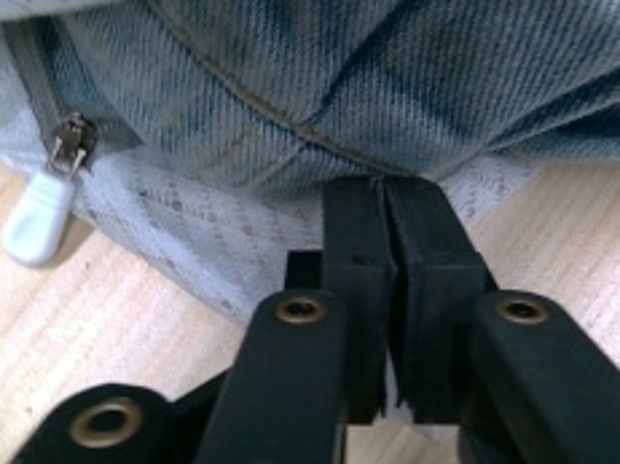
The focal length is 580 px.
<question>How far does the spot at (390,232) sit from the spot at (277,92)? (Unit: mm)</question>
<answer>30 millimeters</answer>
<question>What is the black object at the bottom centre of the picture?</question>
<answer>A robotic gripper.</answer>
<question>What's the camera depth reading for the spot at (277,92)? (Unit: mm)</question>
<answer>98 millimeters</answer>
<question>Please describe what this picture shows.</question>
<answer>The picture shows a black gripper with its jaws closed against blue ribbed fabric, beside a pale mesh-like material with a zipper, on a light wood-grained surface.</answer>
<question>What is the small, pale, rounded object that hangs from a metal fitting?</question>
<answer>A zipper pull.</answer>
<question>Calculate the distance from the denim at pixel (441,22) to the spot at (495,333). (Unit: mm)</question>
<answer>48 millimeters</answer>
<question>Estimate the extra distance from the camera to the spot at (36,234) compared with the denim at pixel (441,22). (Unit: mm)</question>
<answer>31 millimeters</answer>
